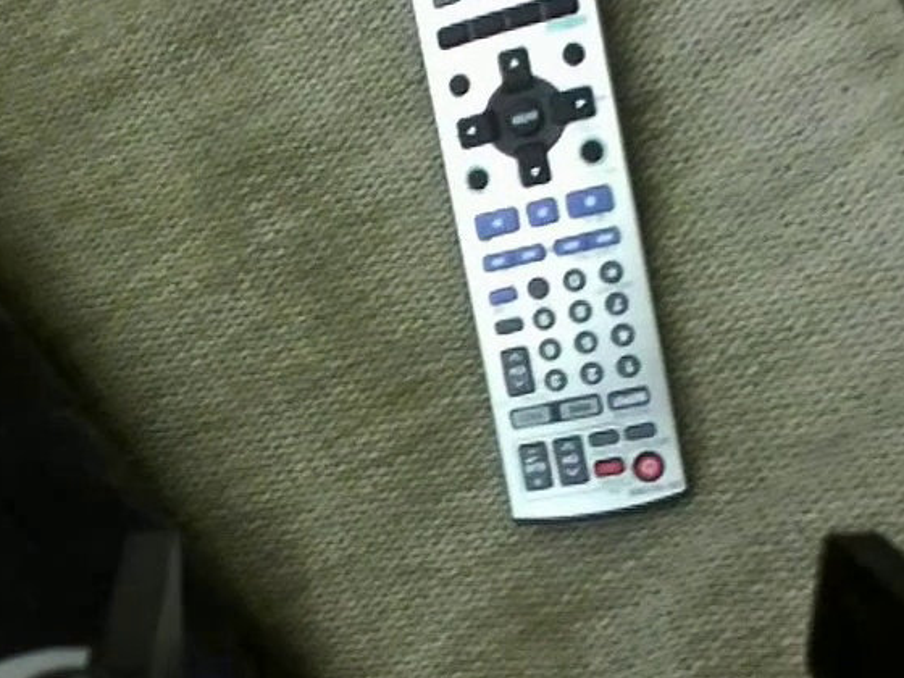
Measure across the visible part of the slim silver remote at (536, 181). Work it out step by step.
Actual span ≈ 5.0 cm
Edge pixels: (450, 198), (626, 164)
Apparent span = sqrt((626 - 450)^2 + (198 - 164)^2) = 179 px
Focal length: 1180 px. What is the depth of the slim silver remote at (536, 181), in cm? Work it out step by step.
Distance from the camera = focal length * actual span / apparent span = 1180 * 5.0 / 179 = 33.0 cm
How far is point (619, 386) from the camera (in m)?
0.338
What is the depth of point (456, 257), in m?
0.360
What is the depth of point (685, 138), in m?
0.343
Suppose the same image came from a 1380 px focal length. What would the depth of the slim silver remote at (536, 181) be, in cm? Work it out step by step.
Distance from the camera = focal length * actual span / apparent span = 1380 * 5.0 / 179 = 38.5 cm
